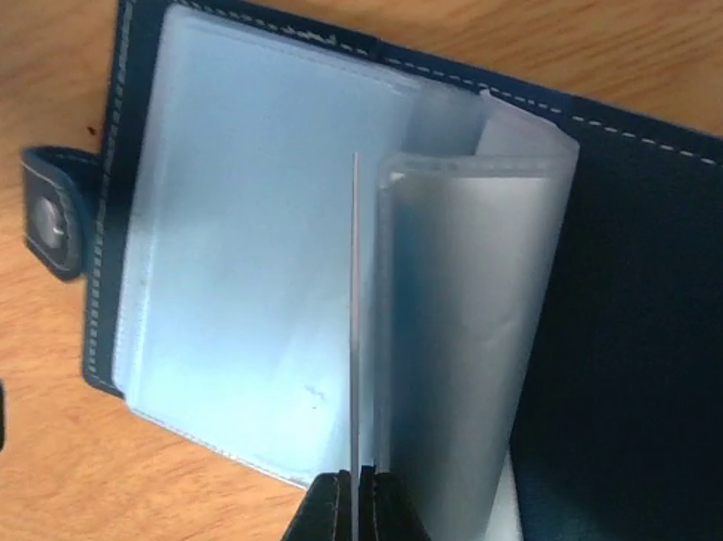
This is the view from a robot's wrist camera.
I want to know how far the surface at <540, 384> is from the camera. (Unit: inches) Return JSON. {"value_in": 4.7}
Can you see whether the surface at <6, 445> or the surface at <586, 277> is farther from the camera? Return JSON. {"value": "surface at <6, 445>"}
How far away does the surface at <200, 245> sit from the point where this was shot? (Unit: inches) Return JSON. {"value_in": 5.0}
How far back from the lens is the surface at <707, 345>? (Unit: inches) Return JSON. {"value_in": 4.3}
